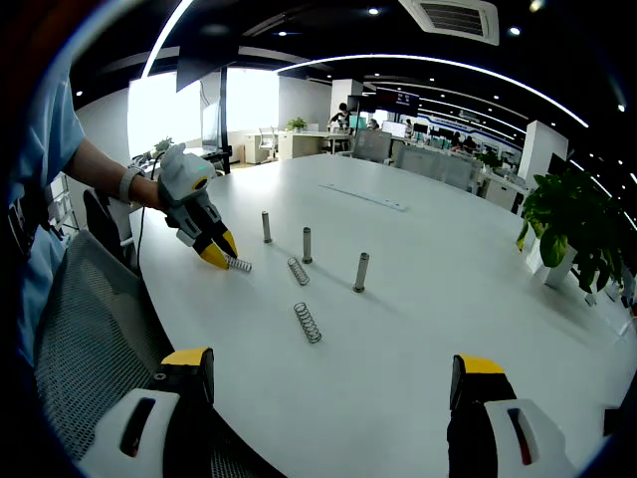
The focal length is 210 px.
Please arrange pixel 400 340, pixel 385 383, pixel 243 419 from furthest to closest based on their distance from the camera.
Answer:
pixel 400 340 → pixel 385 383 → pixel 243 419

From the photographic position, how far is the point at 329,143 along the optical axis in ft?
12.432

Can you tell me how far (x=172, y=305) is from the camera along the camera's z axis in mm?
235

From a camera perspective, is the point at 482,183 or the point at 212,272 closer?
the point at 212,272

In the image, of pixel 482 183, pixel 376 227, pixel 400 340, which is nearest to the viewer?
pixel 400 340

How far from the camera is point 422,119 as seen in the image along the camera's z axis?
4826 mm

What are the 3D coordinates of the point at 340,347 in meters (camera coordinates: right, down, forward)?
(0.014, 0.103, 0.218)

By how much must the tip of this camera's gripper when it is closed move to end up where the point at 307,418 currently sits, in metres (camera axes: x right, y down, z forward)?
(-0.023, 0.088, 0.023)

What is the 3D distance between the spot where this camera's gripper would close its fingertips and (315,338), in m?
0.100

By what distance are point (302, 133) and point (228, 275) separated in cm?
375.6

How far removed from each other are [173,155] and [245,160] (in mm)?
4756

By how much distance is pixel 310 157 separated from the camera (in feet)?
3.676

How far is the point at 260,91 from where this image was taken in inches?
136.78

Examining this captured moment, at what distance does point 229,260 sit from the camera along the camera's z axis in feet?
1.040

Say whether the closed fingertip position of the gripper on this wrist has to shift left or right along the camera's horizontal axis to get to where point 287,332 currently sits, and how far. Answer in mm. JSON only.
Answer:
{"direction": "left", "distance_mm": 52}

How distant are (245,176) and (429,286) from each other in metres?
0.754

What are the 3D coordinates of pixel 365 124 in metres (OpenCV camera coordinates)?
(0.709, -2.445, 3.413)

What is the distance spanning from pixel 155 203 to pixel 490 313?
21.46 inches

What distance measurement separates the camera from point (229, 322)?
0.230 metres

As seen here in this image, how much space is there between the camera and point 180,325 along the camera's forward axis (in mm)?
212

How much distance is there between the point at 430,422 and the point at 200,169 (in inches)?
15.85

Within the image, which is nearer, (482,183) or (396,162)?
(396,162)

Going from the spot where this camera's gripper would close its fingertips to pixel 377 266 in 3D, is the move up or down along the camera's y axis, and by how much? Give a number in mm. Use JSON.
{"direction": "up", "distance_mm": 42}

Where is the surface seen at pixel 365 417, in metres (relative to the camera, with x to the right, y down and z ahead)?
(0.035, 0.153, 0.151)

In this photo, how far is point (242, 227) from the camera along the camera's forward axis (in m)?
0.420

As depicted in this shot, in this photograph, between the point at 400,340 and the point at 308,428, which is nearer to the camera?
the point at 308,428

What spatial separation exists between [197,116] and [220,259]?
168.63 inches
